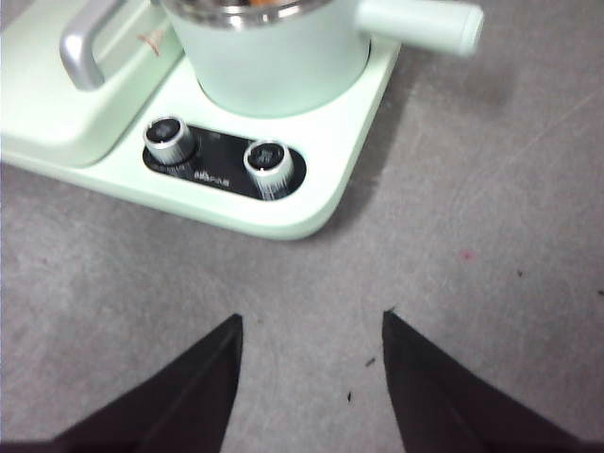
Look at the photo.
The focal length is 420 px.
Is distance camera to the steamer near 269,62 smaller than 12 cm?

No

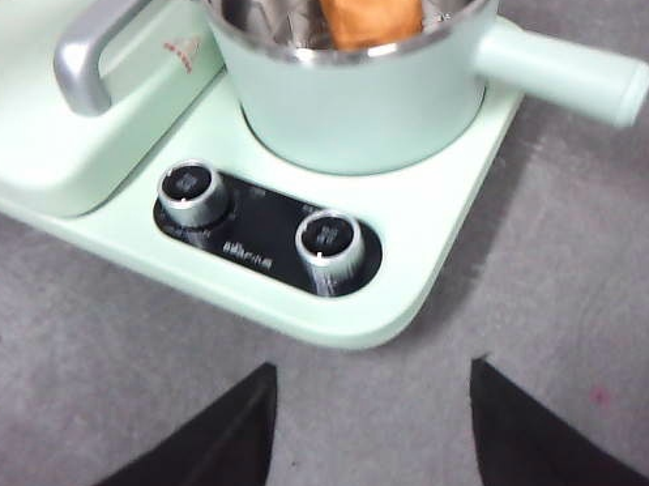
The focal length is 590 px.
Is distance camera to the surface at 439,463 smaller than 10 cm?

No

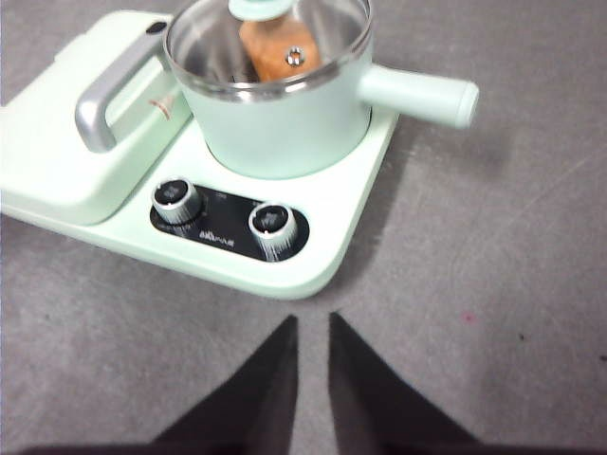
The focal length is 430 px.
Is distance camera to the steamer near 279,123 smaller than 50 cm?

Yes

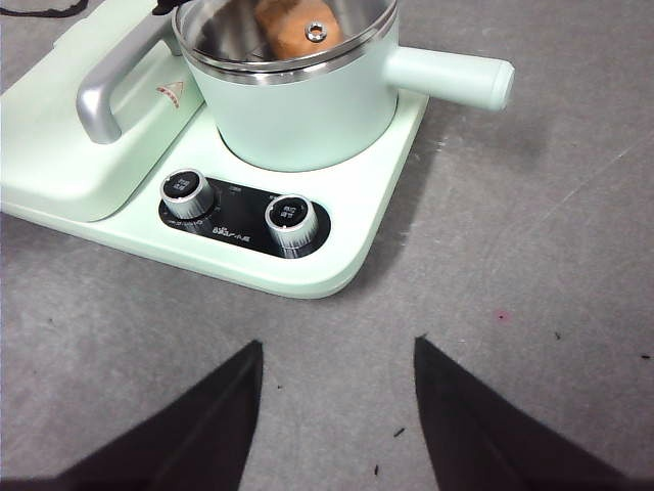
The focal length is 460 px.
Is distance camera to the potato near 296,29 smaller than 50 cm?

Yes

